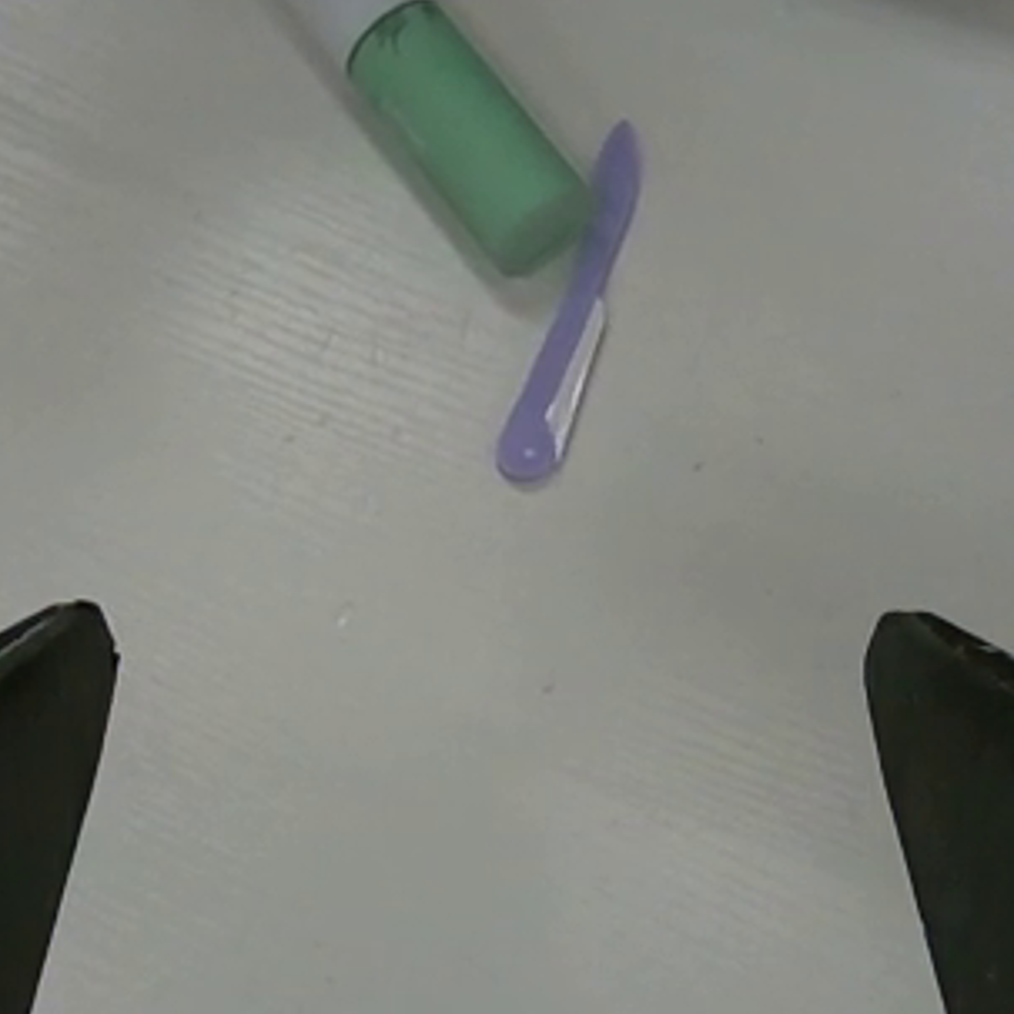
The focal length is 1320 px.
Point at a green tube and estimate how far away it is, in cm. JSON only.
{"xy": [473, 138], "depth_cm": 33.0}
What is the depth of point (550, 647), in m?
0.327
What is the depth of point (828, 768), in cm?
32.3
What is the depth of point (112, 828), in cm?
31.0
